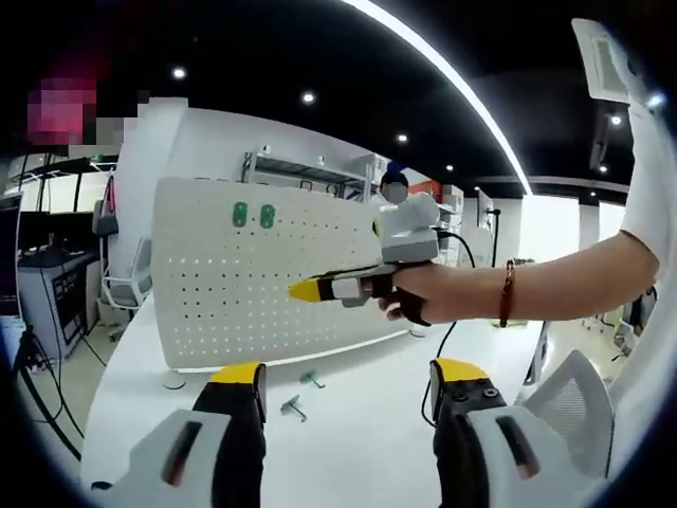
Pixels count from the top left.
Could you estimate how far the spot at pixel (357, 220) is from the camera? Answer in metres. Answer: 0.512m
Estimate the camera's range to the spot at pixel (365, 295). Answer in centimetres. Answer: 25.5cm
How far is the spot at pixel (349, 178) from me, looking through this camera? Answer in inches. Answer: 115.0in
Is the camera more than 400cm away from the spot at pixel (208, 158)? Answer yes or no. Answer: No
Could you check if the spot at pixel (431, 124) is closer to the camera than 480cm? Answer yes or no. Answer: Yes
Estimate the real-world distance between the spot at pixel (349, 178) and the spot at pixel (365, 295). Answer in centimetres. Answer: 290.4cm
